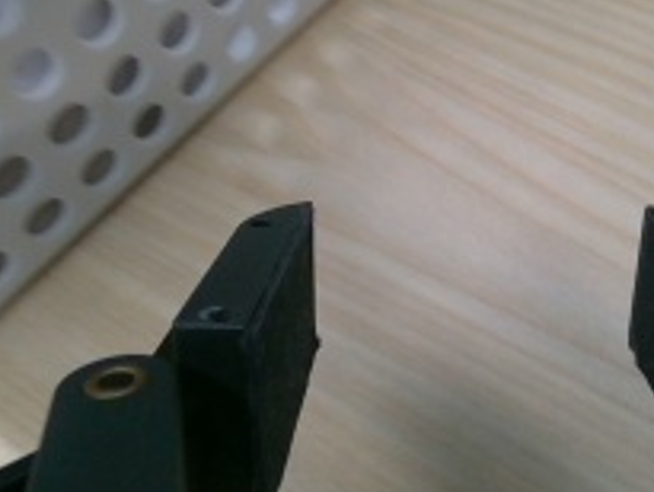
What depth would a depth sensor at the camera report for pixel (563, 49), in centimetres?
Approx. 16.8 cm.
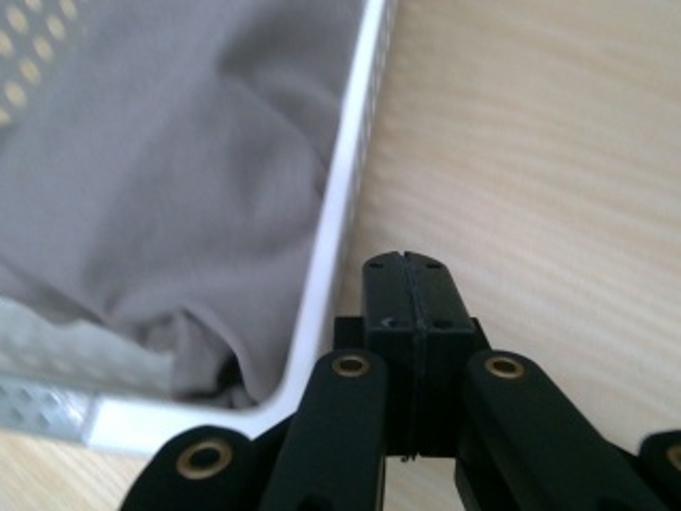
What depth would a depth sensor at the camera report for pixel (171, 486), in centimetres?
Approx. 5.2 cm.
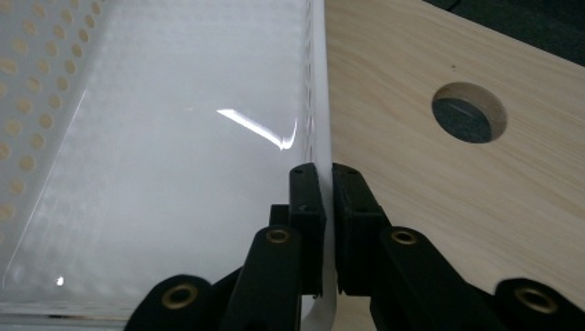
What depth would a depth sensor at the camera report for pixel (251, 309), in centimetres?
Approx. 4.9 cm.
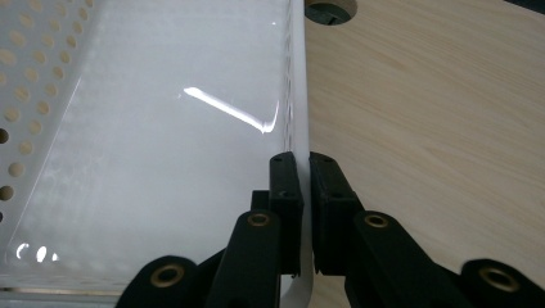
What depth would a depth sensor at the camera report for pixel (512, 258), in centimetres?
Approx. 15.6 cm.
